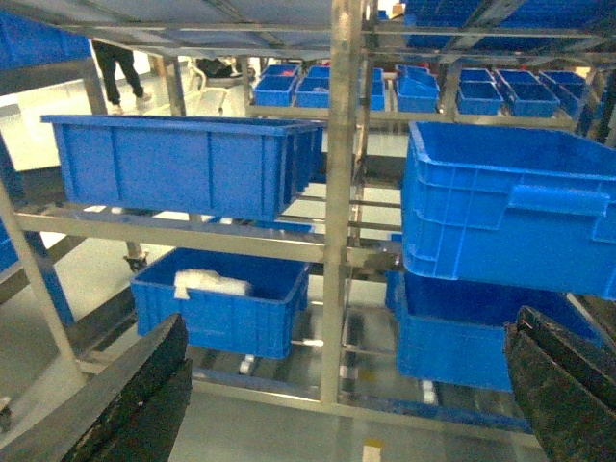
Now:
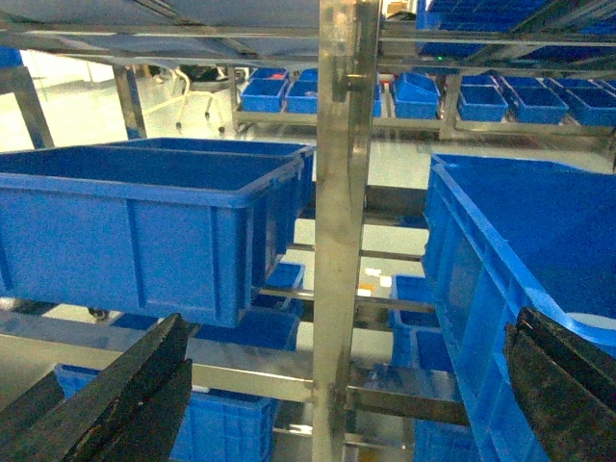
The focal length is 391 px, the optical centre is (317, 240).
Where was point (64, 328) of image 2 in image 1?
[160, 222]
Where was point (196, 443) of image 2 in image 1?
[236, 334]
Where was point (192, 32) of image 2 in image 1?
[242, 27]
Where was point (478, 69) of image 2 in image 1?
[453, 56]
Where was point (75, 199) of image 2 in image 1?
[172, 134]
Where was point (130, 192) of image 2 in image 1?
[210, 127]
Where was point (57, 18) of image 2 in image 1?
[154, 18]
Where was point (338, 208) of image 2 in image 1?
[341, 123]
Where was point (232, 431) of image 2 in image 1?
[262, 324]
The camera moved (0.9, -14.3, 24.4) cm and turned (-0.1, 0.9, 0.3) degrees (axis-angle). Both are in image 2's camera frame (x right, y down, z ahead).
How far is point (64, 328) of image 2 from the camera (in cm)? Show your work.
Match in image 1: (160, 222)
Lens distortion: small
Corrected for the turn = (160, 222) rotated by (0.1, -0.9, -0.3) degrees = (153, 222)
Shift in y = 222 - 328 = -106 px
Pixels from centre = 222 - 240 = -18 px
Depth = (focal length × move down - pixels from centre × move ahead) / shift = (391 × (-14.3) - (-18) × 24.4) / (-106) = (-5591.3 - (-439.2)) / (-106) = -5152.1 / (-106) = 48.6 cm
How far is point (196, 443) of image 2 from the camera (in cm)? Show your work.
Match in image 1: (236, 334)
Lens distortion: small
Corrected for the turn = (236, 334) rotated by (0.1, -0.9, -0.3) degrees = (230, 334)
Shift in y = 334 - 443 = -109 px
Pixels from centre = 334 - 240 = 94 px
Depth = (focal length × move down - pixels from centre × move ahead) / shift = (391 × (-14.3) - 94 × 24.4) / (-109) = (-5591.3 - 2293.6) / (-109) = -7884.9 / (-109) = 72.3 cm
